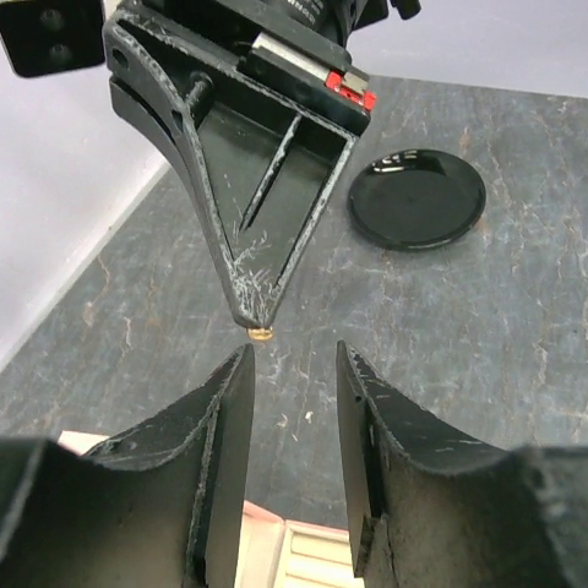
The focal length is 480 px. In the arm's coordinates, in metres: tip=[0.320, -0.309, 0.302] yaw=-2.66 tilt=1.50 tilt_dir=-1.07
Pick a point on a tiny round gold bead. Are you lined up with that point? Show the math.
Tiny round gold bead: pixel (259, 333)
Going straight down, the gripper lands at: (384, 526)
Error right in the picture ≈ -0.016 m
Error up in the picture ≈ 0.017 m
Picture right, in the arm's axes = (cos(yaw), sin(yaw)) = (cos(-2.66), sin(-2.66)) = (-0.886, -0.463)
Picture up, in the arm's axes = (-sin(yaw), cos(yaw)) = (0.463, -0.886)
Move = error right × picture right + error up × picture up = -0.016 × (-0.886, -0.463) + 0.017 × (0.463, -0.886) = (0.022, -0.008) m
New position = tip + move = (0.320, -0.309) + (0.022, -0.008) = (0.342, -0.317) m
Length of the move = √(0.022² + (-0.008)²) = 0.023 m
Lined up (within 0.02 m)? 0.023 ≥ 0.02, so no
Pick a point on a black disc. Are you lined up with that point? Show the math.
Black disc: pixel (415, 197)
Going straight down, the gripper lands at: (384, 526)
Error right in the picture ≈ 0.072 m
Error up in the picture ≈ 0.332 m
Picture right, in the arm's axes = (cos(yaw), sin(yaw)) = (cos(-2.66), sin(-2.66)) = (-0.886, -0.463)
Picture up, in the arm's axes = (-sin(yaw), cos(yaw)) = (0.463, -0.886)
Move = error right × picture right + error up × picture up = 0.072 × (-0.886, -0.463) + 0.332 × (0.463, -0.886) = (0.090, -0.327) m
New position = tip + move = (0.320, -0.309) + (0.090, -0.327) = (0.410, -0.636) m
Length of the move = √(0.090² + (-0.327)²) = 0.339 m
Lined up (within 0.02 m)? 0.339 ≥ 0.02, so no
